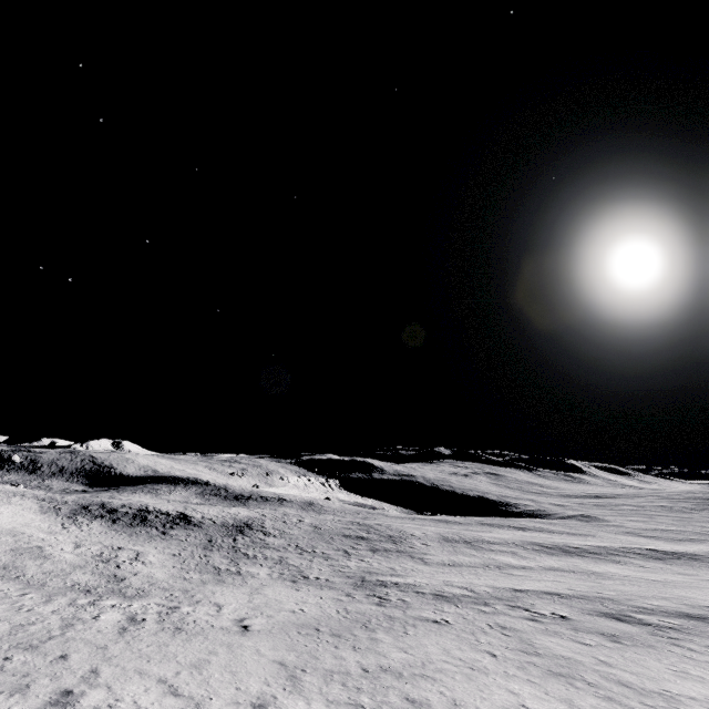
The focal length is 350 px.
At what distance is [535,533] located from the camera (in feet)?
243

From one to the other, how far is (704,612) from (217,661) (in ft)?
75.6

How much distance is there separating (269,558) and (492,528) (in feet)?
207

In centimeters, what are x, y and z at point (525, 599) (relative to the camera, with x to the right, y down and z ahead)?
(957, 1371, 1981)

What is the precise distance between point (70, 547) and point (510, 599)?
35.8 m

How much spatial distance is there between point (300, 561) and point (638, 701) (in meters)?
28.2

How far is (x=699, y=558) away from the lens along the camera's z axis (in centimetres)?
4084

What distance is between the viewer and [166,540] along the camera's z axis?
3809 centimetres

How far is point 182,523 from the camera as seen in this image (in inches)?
1805

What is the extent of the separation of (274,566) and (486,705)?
25.5 meters

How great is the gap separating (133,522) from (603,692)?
167 ft

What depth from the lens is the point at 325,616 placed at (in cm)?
1631

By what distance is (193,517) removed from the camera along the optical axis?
4891 cm

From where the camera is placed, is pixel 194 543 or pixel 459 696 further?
pixel 194 543

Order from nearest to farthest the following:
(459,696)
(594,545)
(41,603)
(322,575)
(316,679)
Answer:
(459,696)
(316,679)
(41,603)
(322,575)
(594,545)

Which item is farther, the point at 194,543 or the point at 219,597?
the point at 194,543

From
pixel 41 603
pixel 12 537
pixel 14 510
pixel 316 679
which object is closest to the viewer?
pixel 316 679

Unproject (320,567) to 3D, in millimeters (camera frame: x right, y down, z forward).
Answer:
(-2873, 18131, 30141)

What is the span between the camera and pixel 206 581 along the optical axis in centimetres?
2509

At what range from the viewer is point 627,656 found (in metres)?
11.9

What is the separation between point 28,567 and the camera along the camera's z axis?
24016 millimetres

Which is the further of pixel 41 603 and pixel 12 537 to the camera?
pixel 12 537

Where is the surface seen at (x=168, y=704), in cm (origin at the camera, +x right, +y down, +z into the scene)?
(-433, 815, 827)
